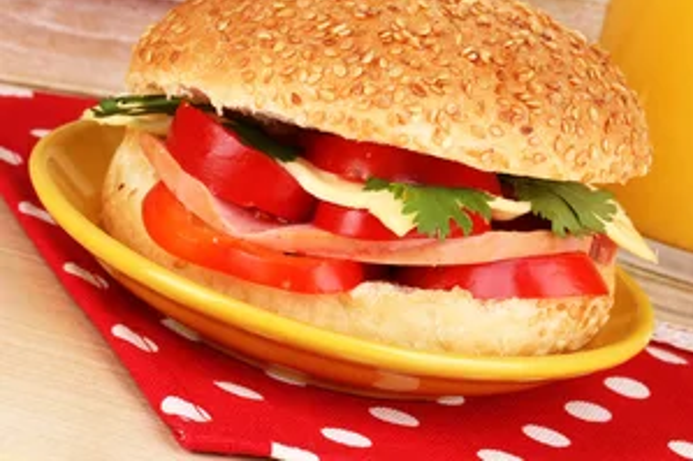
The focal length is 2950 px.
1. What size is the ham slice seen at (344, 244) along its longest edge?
0.091 m
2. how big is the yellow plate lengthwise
0.120 m
